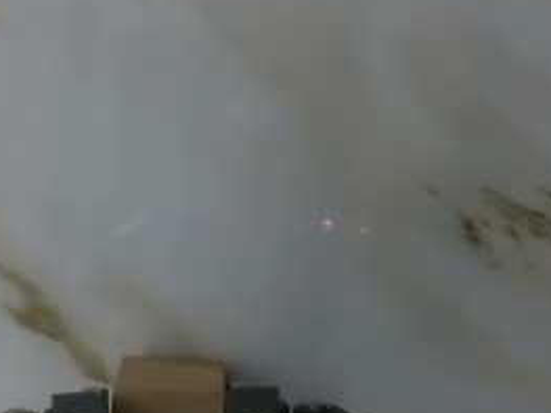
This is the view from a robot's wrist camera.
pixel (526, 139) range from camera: 11.2 in
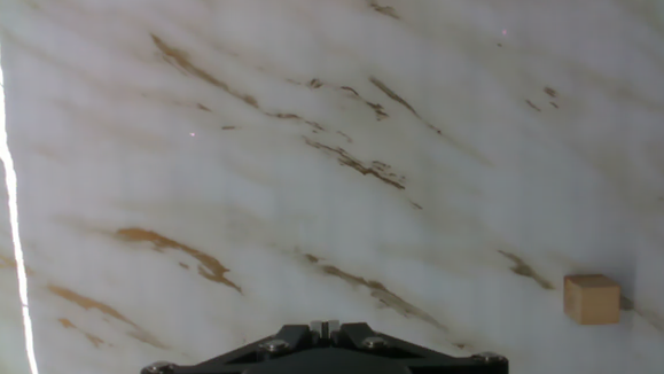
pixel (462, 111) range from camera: 16.2 in
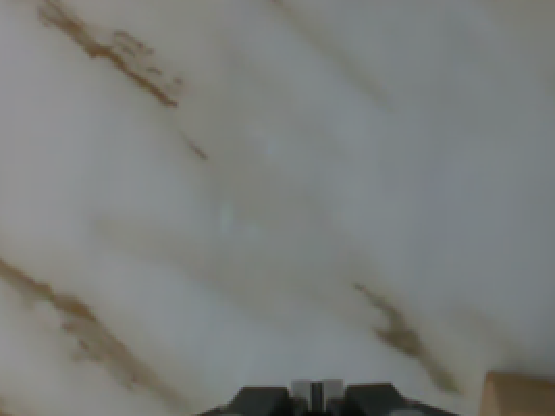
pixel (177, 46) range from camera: 13.2 in
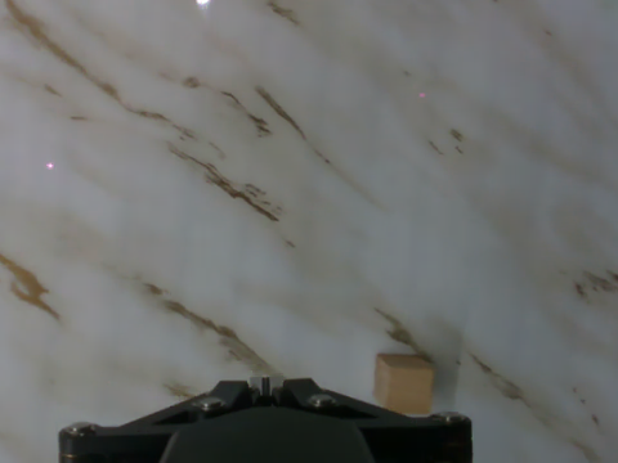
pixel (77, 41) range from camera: 14.2 in
